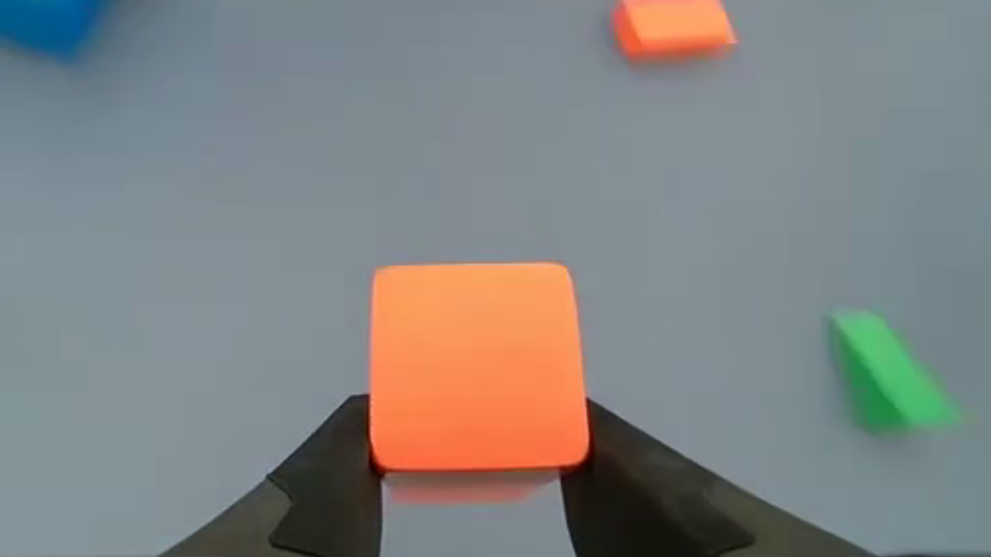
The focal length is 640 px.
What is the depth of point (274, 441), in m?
0.26
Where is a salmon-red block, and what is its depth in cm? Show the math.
Position in the image: (480, 367)
Edge pixels: (368, 385), (582, 380)
Size in the image = √((582 − 368)² + (385 − 380)²) = 214 px
True size ≈ 3.0 cm
Depth = focal length × true size ÷ size in the image = 640 × 3.0 ÷ 214 = 9.0 cm
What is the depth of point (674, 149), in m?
0.34
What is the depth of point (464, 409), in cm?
8.9
